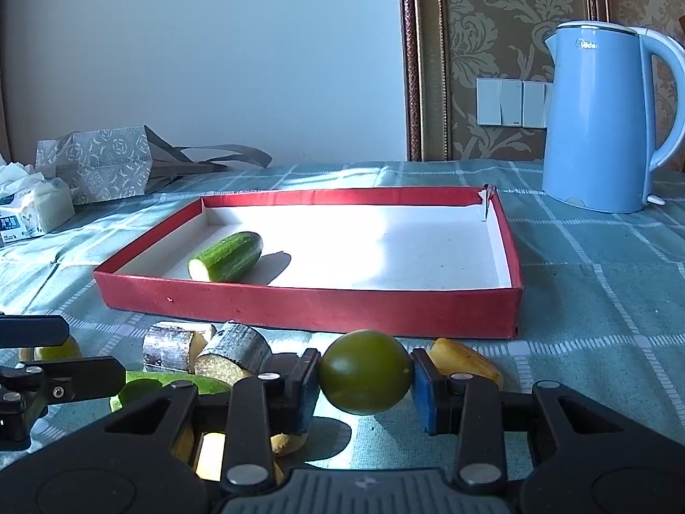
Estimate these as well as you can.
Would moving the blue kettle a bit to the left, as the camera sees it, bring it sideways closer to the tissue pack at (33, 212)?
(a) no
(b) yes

(b) yes

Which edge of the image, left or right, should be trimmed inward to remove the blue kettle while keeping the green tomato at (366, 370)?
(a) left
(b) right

(b) right

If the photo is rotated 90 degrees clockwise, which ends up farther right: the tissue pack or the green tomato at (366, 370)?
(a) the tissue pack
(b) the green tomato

(a) the tissue pack

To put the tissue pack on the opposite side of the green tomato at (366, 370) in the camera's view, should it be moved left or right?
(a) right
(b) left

(a) right

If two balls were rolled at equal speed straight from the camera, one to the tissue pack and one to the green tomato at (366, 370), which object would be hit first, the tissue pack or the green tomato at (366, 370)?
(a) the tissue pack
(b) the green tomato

(b) the green tomato

